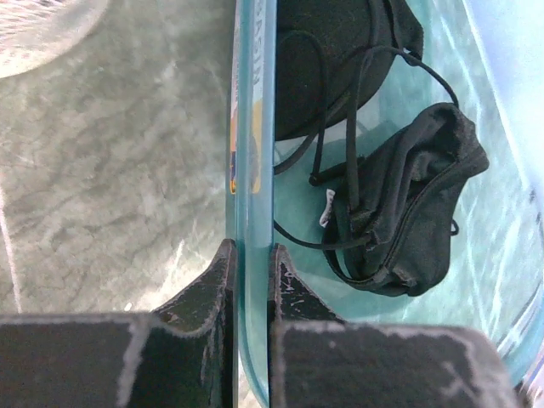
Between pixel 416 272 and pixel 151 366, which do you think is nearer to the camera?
pixel 151 366

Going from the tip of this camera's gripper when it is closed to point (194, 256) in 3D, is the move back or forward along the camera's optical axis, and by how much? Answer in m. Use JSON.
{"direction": "forward", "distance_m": 0.070}

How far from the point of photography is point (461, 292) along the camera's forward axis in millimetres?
339

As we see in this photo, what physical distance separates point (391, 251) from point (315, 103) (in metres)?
0.100

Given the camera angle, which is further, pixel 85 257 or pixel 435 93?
pixel 435 93

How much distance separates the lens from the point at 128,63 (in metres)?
0.204

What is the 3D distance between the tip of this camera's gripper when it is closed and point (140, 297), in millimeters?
95

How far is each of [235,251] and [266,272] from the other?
22mm

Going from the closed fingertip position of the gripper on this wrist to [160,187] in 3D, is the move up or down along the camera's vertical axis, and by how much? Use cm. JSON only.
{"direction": "up", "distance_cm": 2.8}

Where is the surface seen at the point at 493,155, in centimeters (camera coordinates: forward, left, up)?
(36.5, -22.3, 4.9)

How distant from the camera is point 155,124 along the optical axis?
210mm

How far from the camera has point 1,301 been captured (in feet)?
0.574

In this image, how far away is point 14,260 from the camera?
17.8cm

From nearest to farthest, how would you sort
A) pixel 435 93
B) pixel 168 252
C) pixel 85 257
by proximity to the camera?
pixel 85 257 → pixel 168 252 → pixel 435 93

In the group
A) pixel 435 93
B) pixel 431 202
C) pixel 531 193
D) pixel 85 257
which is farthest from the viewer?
pixel 531 193

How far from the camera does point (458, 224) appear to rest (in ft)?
1.105

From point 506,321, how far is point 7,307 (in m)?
0.424

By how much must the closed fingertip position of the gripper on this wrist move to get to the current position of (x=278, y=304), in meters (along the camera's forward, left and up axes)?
(-0.065, -0.006, -0.005)

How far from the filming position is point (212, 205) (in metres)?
0.225

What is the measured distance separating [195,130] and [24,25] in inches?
3.84

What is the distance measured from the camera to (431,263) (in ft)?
0.776

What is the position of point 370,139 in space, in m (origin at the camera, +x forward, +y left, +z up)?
(0.278, -0.075, 0.049)

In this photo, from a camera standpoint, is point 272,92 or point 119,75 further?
point 119,75

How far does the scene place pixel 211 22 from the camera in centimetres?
22.7

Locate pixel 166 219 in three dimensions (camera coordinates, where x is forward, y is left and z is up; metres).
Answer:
(0.212, 0.061, -0.009)

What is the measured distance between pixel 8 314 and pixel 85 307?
3.4 cm

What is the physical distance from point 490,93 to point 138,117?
344mm
